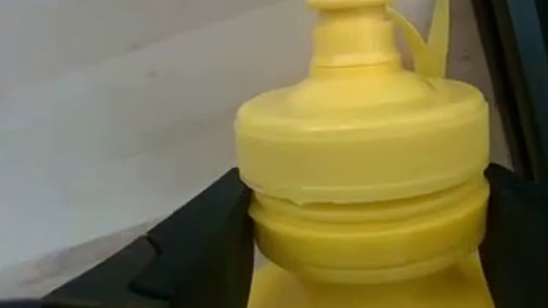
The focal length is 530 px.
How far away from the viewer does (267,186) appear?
0.282ft

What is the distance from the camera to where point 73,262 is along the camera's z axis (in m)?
0.15

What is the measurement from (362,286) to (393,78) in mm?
35

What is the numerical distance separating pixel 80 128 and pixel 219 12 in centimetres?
4.6

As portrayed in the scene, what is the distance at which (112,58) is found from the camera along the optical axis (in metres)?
0.13

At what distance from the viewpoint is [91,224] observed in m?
0.15

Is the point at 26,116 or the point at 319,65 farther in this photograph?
the point at 26,116

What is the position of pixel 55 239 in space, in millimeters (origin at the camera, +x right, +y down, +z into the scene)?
(-57, 22, 147)

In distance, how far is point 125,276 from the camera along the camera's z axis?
0.07 metres

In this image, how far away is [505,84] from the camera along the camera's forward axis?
12.7cm

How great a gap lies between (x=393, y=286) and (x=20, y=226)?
0.341 feet

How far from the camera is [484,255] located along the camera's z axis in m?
0.10

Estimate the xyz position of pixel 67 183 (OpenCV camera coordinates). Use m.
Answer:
(-0.053, 0.007, 0.142)

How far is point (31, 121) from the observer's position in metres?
0.14

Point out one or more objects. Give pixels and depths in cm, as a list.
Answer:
- cap [361,150]: 7.7 cm

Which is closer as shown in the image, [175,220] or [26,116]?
[175,220]

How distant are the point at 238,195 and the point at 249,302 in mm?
21
